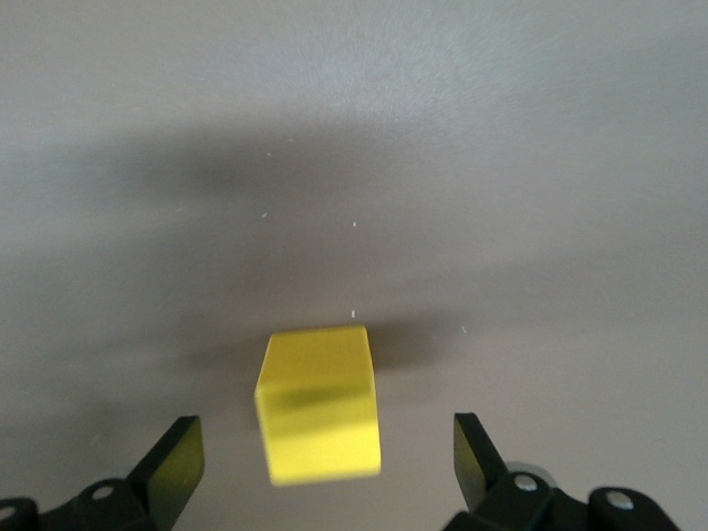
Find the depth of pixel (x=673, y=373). 24.5 centimeters.
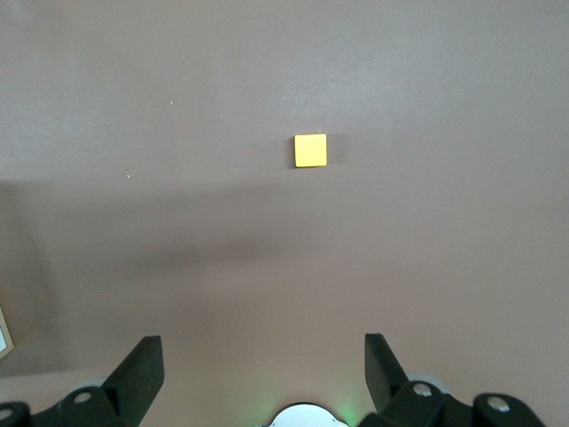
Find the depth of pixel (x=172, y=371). 70.4 centimeters.
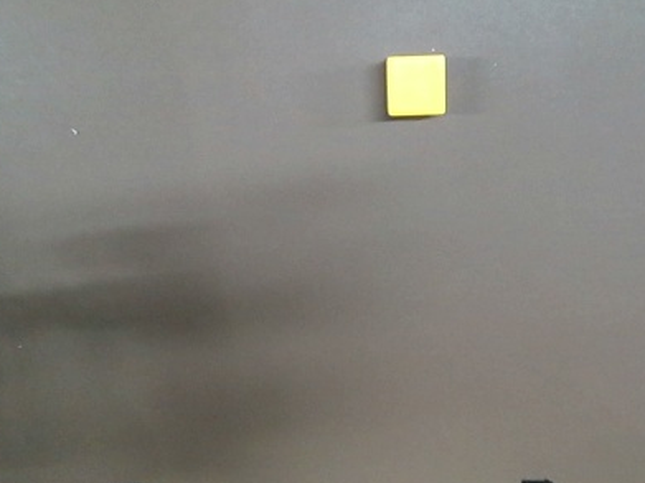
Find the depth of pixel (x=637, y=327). 62.6 centimeters.
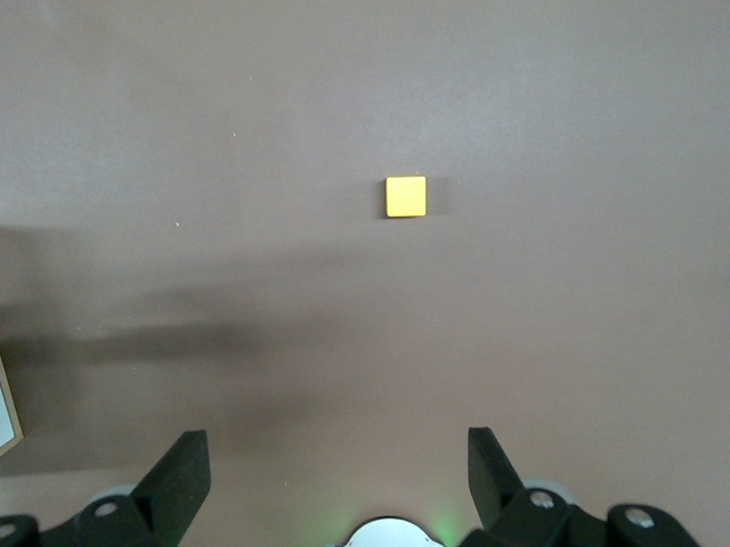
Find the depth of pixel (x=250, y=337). 66.3 centimeters.
